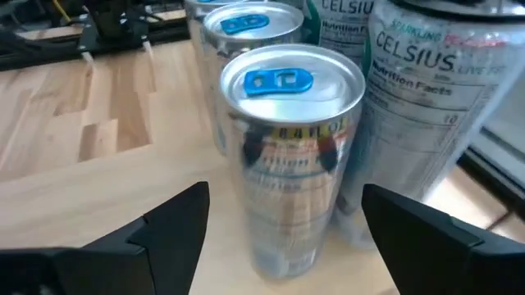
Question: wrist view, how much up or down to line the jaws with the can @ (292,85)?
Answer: 1.7 inches up.

